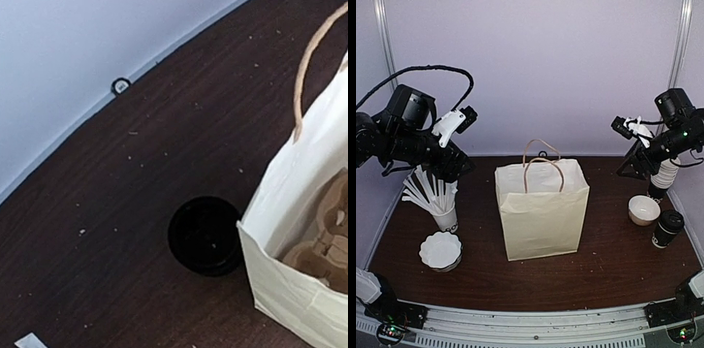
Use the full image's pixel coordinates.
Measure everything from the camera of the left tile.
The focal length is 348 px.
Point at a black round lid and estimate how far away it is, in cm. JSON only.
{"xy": [207, 236], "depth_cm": 41.3}
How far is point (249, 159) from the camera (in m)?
0.50
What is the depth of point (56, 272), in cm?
48.4
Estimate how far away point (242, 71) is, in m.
0.58
